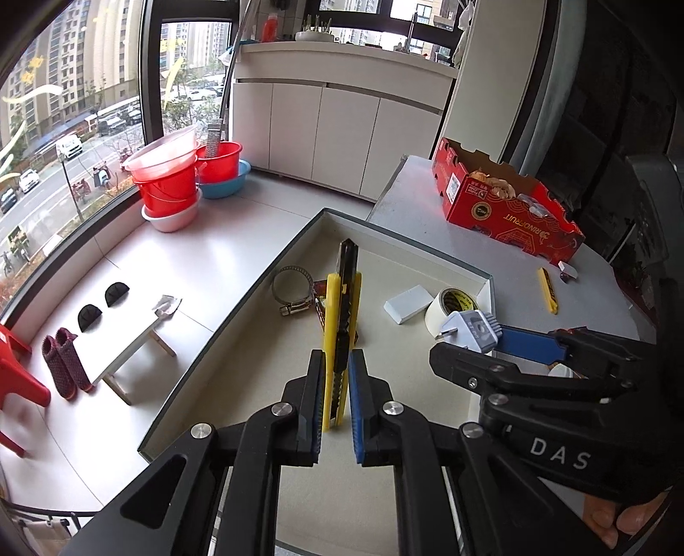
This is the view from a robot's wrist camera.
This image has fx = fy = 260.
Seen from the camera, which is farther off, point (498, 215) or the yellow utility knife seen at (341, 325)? Point (498, 215)
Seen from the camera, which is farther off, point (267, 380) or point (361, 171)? Point (361, 171)
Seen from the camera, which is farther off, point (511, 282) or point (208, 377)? Point (511, 282)
